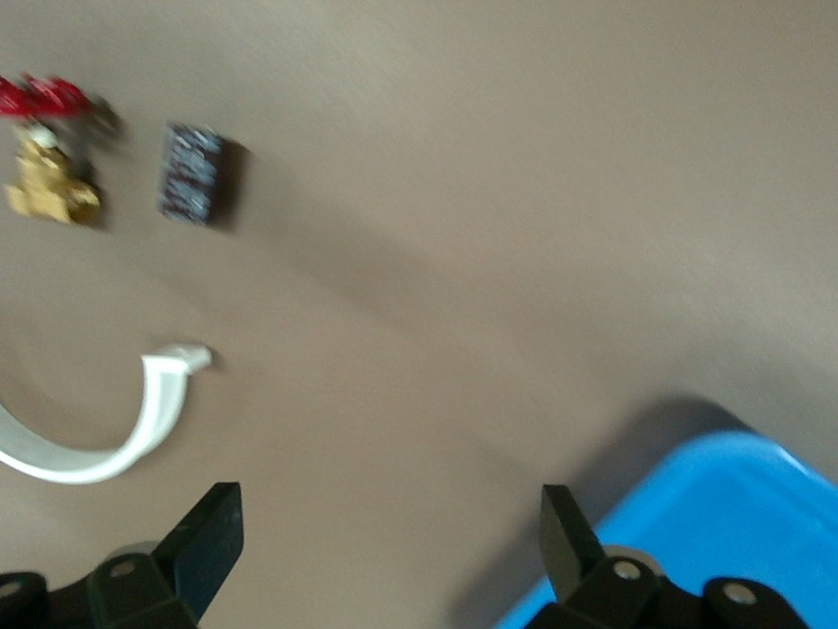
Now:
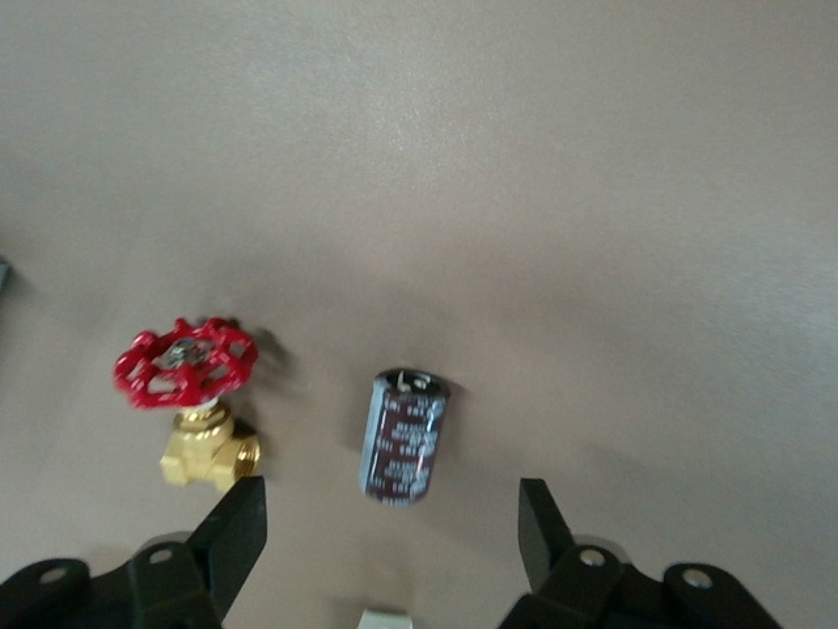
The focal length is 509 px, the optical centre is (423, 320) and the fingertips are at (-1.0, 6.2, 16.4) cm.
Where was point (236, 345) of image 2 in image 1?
[70, 95]
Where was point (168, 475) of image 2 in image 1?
[14, 203]
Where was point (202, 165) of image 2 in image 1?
out of view
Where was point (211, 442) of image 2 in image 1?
[47, 173]
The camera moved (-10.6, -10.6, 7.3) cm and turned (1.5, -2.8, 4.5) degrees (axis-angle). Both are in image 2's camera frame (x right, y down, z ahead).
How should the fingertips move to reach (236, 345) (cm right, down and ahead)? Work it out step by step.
Same point in image 1: (70, 95)
Lens distortion: small
Without the rotation = (70, 95) rotated by (-1.5, 2.8, -4.5) degrees = (94, 144)
Disparity in y = 144 - 345 = -201 px
Pixels from centre = 144 - 320 = -176 px
Depth = (focal length × move down - pixels from centre × move ahead) / disparity = (509 × (-10.6) - (-176) × 7.3) / (-201) = (-5395.4 - (-1284.8)) / (-201) = -4110.6 / (-201) = 20.5 cm
Right of the camera = (x - centre x) × depth / focal length = (236 - 423) × 20.5 / 509 = -7.5 cm
Down from the camera = (y - centre y) × depth / focal length = (345 - 320) × 20.5 / 509 = 1.0 cm
From the fingertips = (right, down, depth) - fingertips = (-7.5, 1.0, 20.5) - (-1.0, 6.2, 16.4) = (-6.5, -5.2, 4.1) cm
Would the fingertips close on that exact spot? no
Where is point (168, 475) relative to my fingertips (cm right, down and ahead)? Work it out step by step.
Same point in image 1: (14, 203)
Lens distortion: small
Without the rotation = (14, 203) rotated by (-1.5, 2.8, -4.5) degrees = (48, 251)
Disparity in y = 251 - 475 = -224 px
Pixels from centre = 251 - 320 = -69 px
Depth = (focal length × move down - pixels from centre × move ahead) / disparity = (509 × (-10.6) - (-69) × 7.3) / (-224) = (-5395.4 - (-503.7)) / (-224) = -4891.7 / (-224) = 21.8 cm
Right of the camera = (x - centre x) × depth / focal length = (168 - 423) × 21.8 / 509 = -10.9 cm
Down from the camera = (y - centre y) × depth / focal length = (475 - 320) × 21.8 / 509 = 6.6 cm
From the fingertips = (right, down, depth) - fingertips = (-10.9, 6.6, 21.8) - (-1.0, 6.2, 16.4) = (-9.9, 0.4, 5.4) cm
Would the fingertips close on that exact spot? no
